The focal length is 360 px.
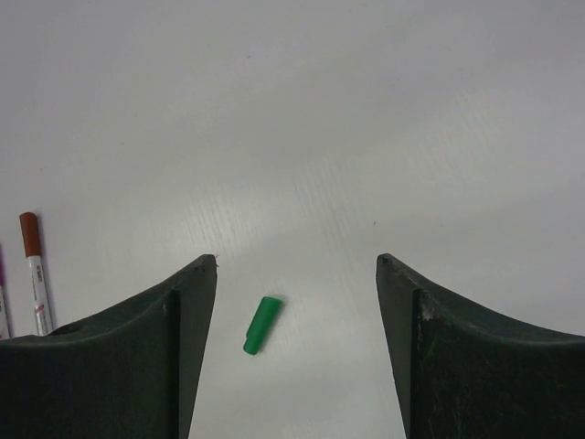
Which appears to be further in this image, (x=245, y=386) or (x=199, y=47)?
(x=199, y=47)

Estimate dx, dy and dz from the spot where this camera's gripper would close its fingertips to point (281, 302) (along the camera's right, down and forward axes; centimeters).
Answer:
(-1.0, 3.7, 9.6)

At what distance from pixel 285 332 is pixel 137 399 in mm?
172

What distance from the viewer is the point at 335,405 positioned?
227mm

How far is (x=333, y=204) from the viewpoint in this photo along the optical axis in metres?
0.243

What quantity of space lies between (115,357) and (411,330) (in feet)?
0.248

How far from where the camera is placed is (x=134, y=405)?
0.076 metres

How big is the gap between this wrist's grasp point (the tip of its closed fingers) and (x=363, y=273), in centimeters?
9.4

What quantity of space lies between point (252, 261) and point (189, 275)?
0.140 m

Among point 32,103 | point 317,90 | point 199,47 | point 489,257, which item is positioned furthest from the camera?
point 32,103

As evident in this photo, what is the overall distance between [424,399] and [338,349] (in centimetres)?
14.2

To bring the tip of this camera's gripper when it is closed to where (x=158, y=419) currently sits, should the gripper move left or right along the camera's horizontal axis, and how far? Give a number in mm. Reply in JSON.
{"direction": "left", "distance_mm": 33}

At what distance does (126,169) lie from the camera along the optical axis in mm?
304

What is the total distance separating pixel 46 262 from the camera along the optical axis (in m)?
0.321

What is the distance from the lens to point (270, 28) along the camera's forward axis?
276 millimetres

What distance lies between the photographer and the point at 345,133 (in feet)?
0.808

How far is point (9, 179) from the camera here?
350mm

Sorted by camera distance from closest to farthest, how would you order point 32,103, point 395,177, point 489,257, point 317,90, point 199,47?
1. point 489,257
2. point 395,177
3. point 317,90
4. point 199,47
5. point 32,103

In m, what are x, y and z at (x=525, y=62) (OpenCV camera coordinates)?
(0.138, -0.098, 0.215)

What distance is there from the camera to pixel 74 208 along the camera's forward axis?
12.51 inches

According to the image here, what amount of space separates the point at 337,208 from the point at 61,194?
0.846ft

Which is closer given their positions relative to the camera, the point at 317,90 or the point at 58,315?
the point at 317,90

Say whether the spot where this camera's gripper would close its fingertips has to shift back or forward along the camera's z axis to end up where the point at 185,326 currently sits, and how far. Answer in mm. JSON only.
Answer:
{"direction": "back", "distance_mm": 42}

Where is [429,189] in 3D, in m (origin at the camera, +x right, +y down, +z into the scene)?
(0.082, -0.022, 0.225)

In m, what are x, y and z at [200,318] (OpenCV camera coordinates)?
(-0.034, 0.032, 0.123)

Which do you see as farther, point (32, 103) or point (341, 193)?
point (32, 103)

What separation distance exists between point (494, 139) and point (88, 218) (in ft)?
1.054
